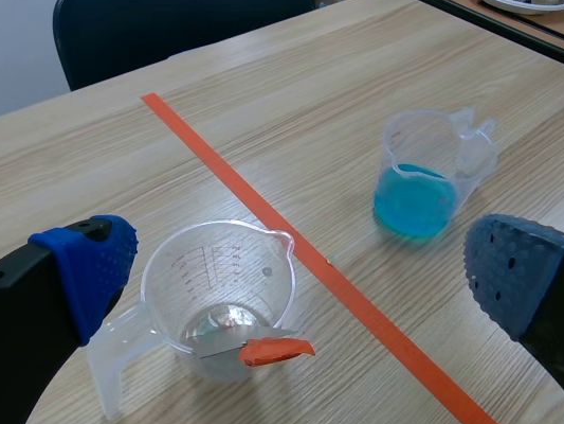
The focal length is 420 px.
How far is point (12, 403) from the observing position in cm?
7.3

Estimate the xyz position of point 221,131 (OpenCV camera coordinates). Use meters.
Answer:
(-0.071, -0.093, 0.484)

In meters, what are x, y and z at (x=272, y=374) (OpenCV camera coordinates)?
(-0.007, 0.119, 0.301)

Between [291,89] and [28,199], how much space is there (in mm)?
338

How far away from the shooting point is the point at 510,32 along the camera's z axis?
69.8 centimetres

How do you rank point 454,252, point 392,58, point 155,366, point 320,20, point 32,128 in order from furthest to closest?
point 320,20, point 392,58, point 32,128, point 454,252, point 155,366

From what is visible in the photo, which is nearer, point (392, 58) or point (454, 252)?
point (454, 252)

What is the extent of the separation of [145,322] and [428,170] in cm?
30.9

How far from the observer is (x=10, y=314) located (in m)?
0.071

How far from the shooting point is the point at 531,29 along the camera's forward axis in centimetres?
69.8

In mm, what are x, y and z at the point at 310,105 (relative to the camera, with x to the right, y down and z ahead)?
(36, -135, 529)

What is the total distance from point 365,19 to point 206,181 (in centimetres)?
45.9

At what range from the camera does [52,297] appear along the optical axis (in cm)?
8.2

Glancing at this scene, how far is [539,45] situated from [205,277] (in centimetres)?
66.9

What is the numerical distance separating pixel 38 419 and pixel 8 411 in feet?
0.829

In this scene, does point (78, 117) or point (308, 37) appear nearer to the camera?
point (78, 117)

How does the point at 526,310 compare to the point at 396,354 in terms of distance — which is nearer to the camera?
the point at 526,310

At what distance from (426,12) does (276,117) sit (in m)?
0.418

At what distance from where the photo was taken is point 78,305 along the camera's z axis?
3.52 inches

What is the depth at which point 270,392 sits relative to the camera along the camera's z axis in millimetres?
293

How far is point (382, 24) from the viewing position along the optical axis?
2.272 ft

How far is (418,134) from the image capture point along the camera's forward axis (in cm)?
39.5

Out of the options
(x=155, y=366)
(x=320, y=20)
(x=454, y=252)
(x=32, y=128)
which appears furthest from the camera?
(x=320, y=20)
